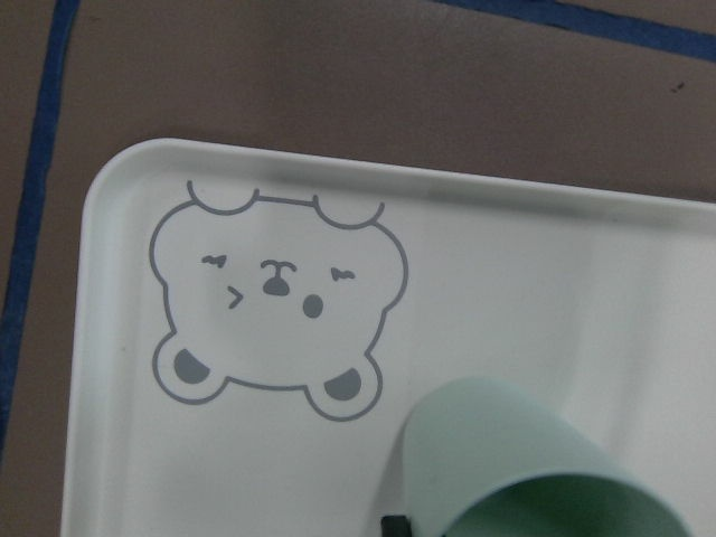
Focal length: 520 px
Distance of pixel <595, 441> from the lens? 211mm
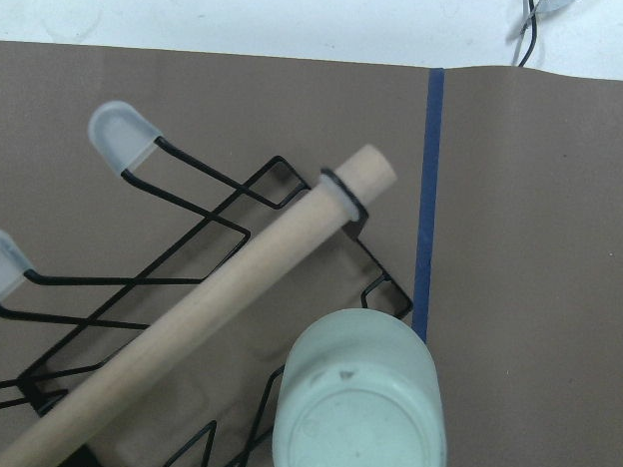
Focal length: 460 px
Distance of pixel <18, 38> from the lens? 430mm
